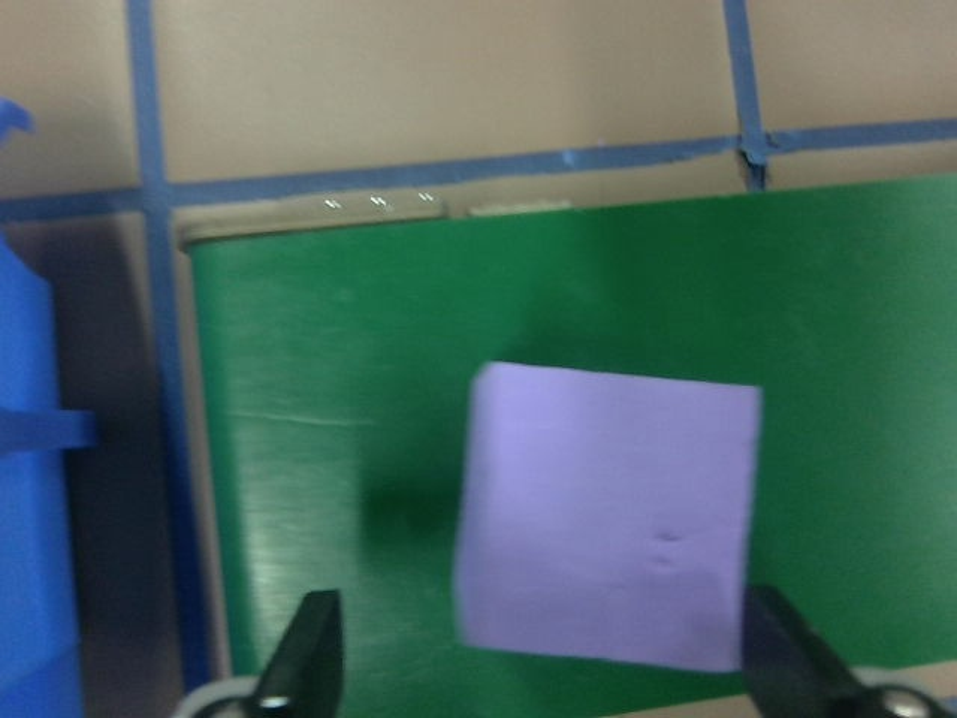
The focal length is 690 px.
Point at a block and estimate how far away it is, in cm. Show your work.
Pixel: (606, 516)
Opposite edges: (593, 659), (621, 375)
Size in pixels = sqrt((621 - 593)^2 + (659 - 375)^2) = 285 px
Physical size ≈ 7.5 cm
Depth = focal length * physical size / size in pixels = 690 * 7.5 / 285 = 18.2 cm
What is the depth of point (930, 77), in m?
0.290
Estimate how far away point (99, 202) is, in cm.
26.8
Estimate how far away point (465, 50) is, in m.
0.280
